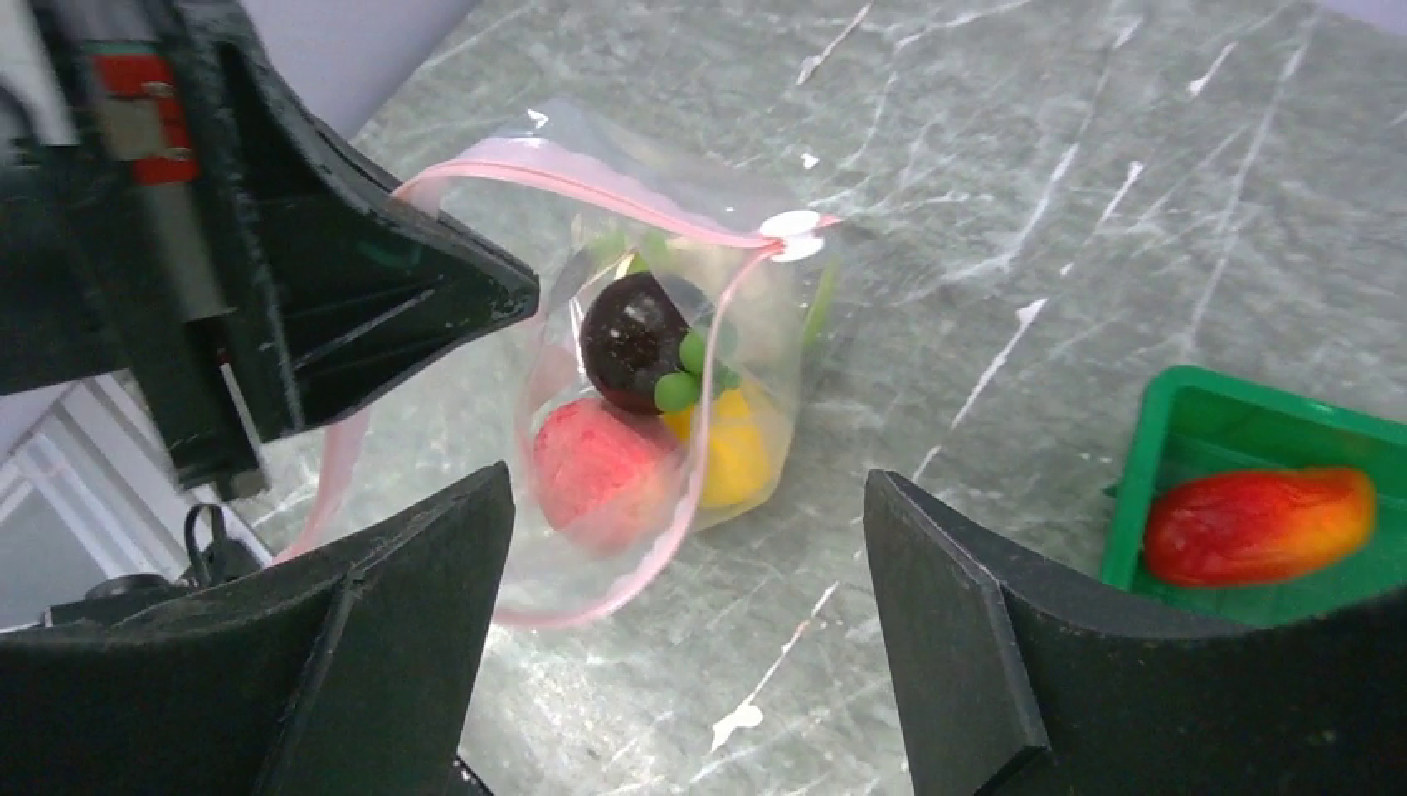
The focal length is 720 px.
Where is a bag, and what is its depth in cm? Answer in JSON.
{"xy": [647, 377], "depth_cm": 30.9}
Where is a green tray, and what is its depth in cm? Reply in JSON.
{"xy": [1223, 423], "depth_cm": 37.0}
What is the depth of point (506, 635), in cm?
43.6
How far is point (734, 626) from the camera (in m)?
0.415
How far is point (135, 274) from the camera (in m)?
0.120
